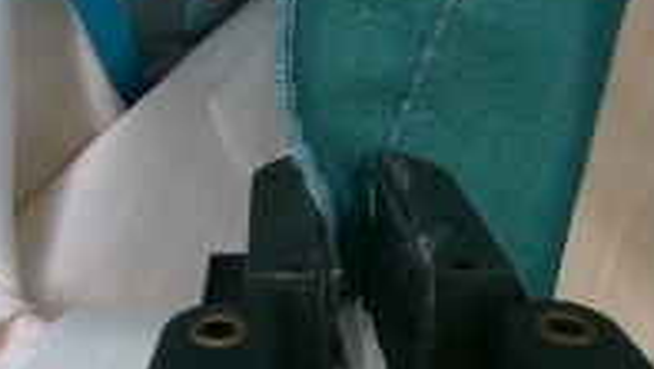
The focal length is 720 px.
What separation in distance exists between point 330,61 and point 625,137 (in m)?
0.151

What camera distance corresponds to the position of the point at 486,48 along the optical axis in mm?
128

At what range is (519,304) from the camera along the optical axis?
3.06 inches

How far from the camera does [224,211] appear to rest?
20.0cm

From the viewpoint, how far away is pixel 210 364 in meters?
0.066

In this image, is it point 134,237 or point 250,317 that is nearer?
point 250,317

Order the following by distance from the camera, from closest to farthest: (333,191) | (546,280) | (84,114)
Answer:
1. (333,191)
2. (546,280)
3. (84,114)

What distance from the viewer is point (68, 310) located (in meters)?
0.189

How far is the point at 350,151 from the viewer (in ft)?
0.384

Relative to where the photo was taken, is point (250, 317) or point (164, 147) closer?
point (250, 317)

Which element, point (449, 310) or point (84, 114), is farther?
point (84, 114)

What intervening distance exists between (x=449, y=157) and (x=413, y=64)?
19 millimetres

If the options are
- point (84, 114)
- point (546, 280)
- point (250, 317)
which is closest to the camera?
point (250, 317)

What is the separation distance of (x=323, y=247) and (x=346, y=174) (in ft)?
0.103

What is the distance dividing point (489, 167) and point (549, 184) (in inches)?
0.60

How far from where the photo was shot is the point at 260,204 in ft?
0.313

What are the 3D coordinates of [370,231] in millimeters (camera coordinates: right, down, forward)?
(7, 7, 112)

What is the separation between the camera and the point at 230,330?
0.073m

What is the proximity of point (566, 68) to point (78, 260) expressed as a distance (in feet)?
0.430

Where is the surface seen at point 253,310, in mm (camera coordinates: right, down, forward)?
(-7, 13, 74)

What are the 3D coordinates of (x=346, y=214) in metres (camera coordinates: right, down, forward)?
(0.003, 0.005, 0.113)

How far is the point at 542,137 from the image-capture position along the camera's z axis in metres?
0.138

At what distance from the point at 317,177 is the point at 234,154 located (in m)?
0.099
